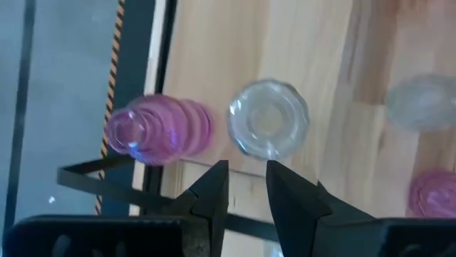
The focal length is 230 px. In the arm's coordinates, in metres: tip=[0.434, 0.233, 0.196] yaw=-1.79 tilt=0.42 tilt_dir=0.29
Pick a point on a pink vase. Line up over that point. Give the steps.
Pink vase: at (158, 128)
Going straight down, the gripper lands at: (269, 146)
Error right in the image ≈ -0.074 m
Error up in the image ≈ 0.021 m
Image right, in the arm's axes = (cos(yaw), sin(yaw)) = (cos(-1.79), sin(-1.79)) = (-0.217, -0.976)
Image up, in the arm's axes = (-sin(yaw), cos(yaw)) = (0.976, -0.217)
Move = error right × image right + error up × image up = -0.074 × (-0.217, -0.976) + 0.021 × (0.976, -0.217) = (0.037, 0.068) m
Target = tip + move = (0.434, 0.233) + (0.037, 0.068) = (0.471, 0.301) m
Length of the move = √(0.037² + 0.068²) = 0.077 m
Lined up to begin with (within 0.02 m)? 0.077 ≥ 0.02, so no
